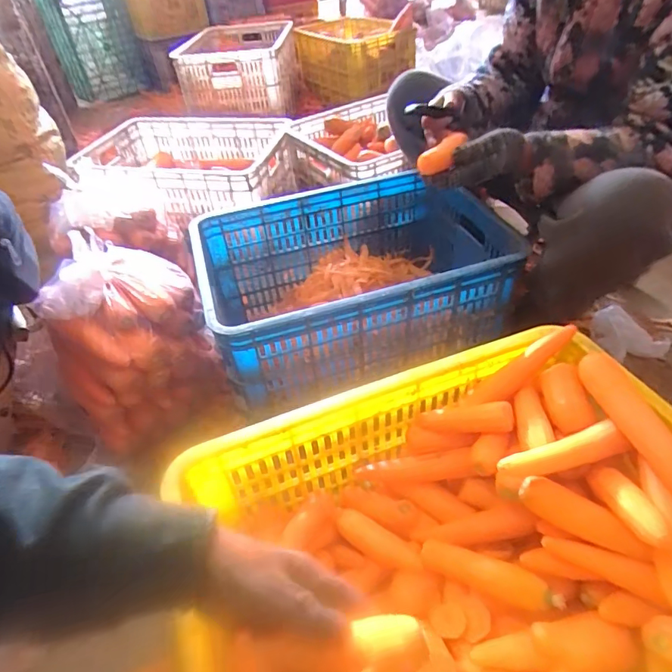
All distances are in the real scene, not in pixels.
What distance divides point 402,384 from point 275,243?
1.809ft

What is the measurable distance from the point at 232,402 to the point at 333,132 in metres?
0.876

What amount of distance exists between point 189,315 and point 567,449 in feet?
2.003

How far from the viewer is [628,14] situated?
26.30 inches

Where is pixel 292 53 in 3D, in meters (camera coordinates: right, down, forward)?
(-0.206, -1.336, 2.181)

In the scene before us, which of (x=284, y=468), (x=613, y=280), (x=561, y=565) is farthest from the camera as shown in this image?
(x=613, y=280)

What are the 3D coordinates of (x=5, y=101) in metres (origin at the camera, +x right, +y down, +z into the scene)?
(-0.746, -0.529, 1.043)

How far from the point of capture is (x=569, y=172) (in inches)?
27.03

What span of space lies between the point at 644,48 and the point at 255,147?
1113mm

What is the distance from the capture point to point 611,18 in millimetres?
700

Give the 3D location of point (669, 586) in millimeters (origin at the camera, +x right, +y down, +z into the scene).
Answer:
(299, 224, 414)

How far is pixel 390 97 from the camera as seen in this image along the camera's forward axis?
1020mm

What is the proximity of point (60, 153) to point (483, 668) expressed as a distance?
1.441 meters

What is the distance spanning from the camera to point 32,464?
1.115 ft

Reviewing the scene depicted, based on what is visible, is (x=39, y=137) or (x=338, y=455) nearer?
(x=338, y=455)

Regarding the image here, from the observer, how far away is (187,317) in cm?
80.0

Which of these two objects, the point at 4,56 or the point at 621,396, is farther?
the point at 4,56

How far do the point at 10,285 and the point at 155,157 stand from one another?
3.568 feet

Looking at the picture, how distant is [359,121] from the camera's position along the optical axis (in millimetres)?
1394

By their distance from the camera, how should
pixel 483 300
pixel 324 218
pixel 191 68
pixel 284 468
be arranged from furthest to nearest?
pixel 191 68, pixel 324 218, pixel 483 300, pixel 284 468

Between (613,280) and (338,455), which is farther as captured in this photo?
(613,280)

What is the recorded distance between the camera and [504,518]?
21.13 inches

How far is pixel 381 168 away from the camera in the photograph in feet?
3.624
